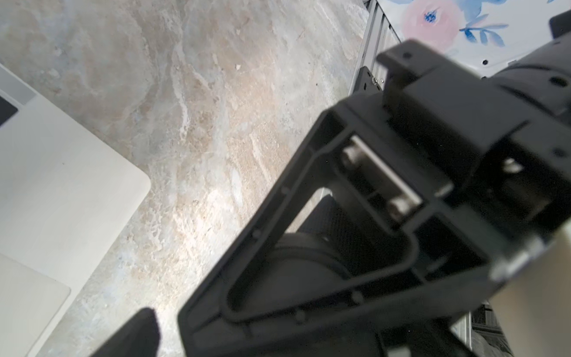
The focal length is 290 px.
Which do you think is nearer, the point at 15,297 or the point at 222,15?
the point at 15,297

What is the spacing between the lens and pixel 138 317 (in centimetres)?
9.0

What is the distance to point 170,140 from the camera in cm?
25.9

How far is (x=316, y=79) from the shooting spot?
16.84 inches

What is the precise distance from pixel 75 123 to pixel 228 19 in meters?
0.198

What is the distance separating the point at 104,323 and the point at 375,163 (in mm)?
221

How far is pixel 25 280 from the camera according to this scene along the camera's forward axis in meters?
0.181

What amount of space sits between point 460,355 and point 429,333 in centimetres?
1.1

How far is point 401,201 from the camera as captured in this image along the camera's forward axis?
0.264ft

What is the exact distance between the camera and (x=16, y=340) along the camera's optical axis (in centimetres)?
18.0

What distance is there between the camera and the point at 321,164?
0.092 metres

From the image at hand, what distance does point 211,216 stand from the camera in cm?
27.8

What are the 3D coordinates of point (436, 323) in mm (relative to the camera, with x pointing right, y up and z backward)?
(43, -38, -86)

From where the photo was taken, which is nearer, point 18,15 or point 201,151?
point 18,15

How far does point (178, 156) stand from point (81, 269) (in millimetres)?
105

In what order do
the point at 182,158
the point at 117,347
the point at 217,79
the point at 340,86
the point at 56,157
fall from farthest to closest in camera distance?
the point at 340,86 → the point at 217,79 → the point at 182,158 → the point at 56,157 → the point at 117,347

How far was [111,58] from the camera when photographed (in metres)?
0.234

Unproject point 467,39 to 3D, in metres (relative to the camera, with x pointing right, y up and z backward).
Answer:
(0.401, 0.289, -0.624)

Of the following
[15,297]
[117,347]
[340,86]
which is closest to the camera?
[117,347]

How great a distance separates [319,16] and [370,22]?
182mm

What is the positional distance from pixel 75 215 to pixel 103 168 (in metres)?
0.036

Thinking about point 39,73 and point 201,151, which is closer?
point 39,73

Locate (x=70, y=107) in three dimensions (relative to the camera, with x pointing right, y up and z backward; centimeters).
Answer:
(-15.8, 4.9, -21.1)
